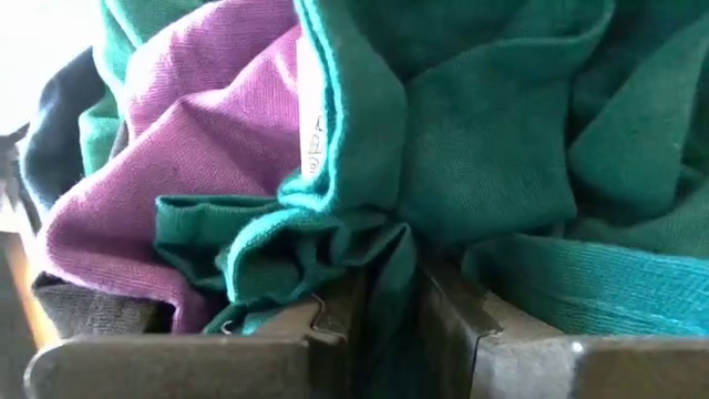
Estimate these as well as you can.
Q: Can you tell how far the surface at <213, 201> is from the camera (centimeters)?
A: 9.2 cm from the camera.
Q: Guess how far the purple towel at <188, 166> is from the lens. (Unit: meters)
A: The depth is 0.094 m.
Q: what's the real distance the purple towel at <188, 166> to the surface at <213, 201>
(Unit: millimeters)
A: About 12 mm apart.
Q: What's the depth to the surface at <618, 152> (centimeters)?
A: Maybe 8.8 cm.
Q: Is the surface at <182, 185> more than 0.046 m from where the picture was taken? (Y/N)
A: Y
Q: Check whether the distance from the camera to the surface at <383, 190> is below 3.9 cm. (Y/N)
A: N
